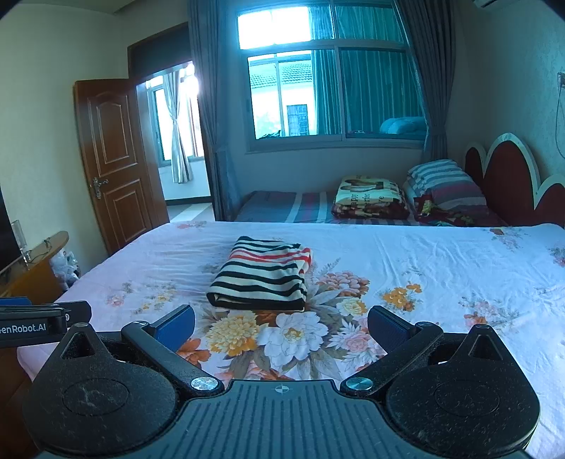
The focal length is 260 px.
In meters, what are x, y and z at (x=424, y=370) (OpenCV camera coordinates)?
(0.038, 0.033, 0.057)

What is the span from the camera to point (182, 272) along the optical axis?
27.67 inches

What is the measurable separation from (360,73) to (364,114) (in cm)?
41.5

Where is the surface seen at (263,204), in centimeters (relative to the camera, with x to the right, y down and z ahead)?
(-13.6, -32.8, 211.1)

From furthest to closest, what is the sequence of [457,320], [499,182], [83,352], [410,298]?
[499,182], [410,298], [457,320], [83,352]

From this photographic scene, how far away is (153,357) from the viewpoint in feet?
0.22

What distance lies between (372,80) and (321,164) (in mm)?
971

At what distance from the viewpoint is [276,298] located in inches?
20.56

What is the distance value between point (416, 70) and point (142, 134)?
9.086ft

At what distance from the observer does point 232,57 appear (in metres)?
1.91

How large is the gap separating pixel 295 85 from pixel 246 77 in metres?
0.48

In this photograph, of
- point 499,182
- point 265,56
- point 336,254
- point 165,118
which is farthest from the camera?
point 165,118

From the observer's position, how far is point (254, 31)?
1.92m

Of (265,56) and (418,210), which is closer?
(418,210)

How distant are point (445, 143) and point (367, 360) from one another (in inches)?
89.15

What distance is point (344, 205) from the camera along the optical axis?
168.3cm

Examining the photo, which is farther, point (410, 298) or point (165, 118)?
point (165, 118)

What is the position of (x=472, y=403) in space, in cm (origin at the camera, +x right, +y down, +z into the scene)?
(4.4, 3.7, 4.0)

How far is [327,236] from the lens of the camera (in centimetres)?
84.7

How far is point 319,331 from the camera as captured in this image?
47.3 cm

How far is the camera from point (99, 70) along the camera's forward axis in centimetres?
173.2

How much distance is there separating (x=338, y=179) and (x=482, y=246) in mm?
1679

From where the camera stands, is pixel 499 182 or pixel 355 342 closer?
pixel 355 342
